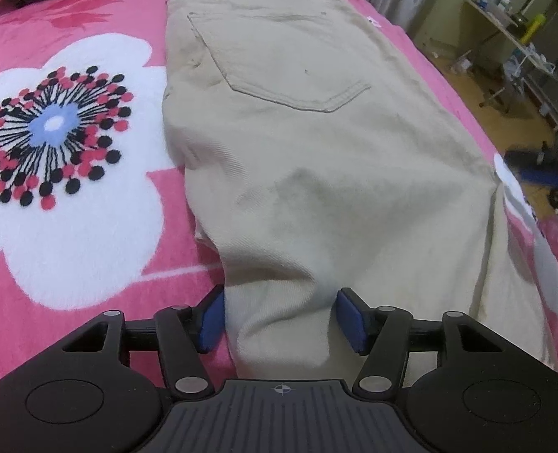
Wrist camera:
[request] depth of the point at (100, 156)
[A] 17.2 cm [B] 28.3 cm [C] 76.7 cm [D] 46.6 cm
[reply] A
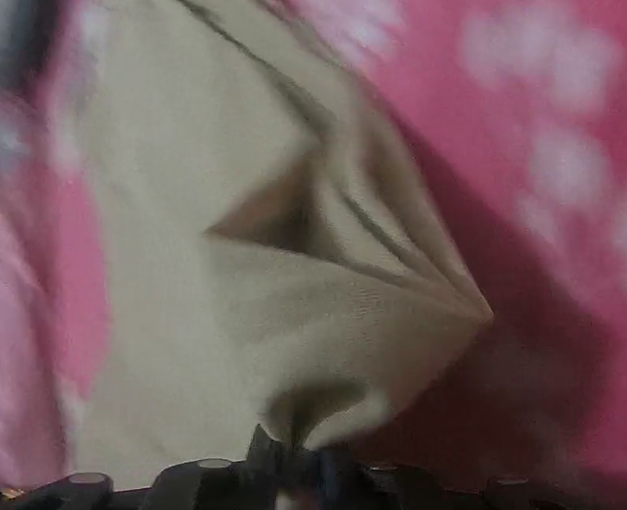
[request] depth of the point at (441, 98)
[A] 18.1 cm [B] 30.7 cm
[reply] A
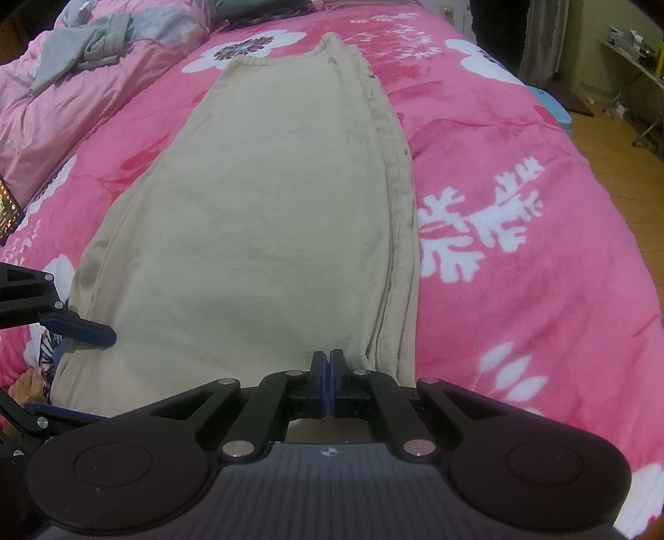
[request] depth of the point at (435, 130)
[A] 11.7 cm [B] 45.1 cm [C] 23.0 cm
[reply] C
